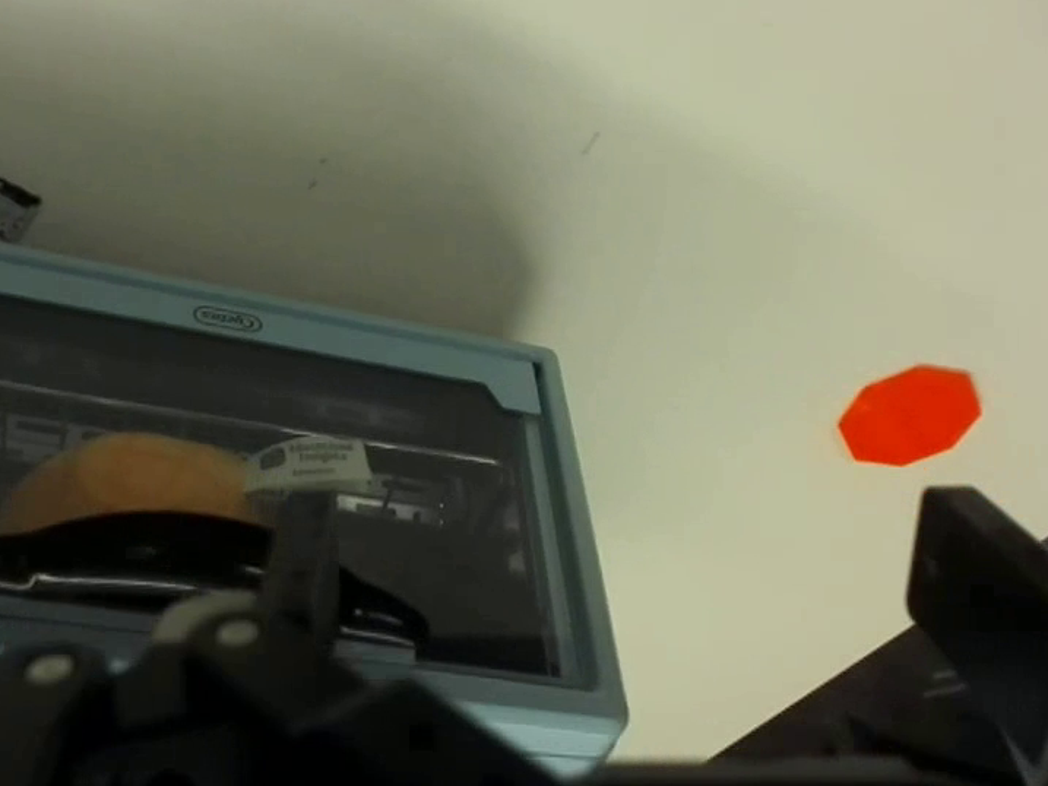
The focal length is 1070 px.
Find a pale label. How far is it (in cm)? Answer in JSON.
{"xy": [312, 463], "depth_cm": 35.0}
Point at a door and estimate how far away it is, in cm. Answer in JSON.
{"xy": [117, 373], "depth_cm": 36.3}
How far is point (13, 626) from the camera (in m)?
0.282
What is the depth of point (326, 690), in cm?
10.3
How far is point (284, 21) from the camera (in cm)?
36.6
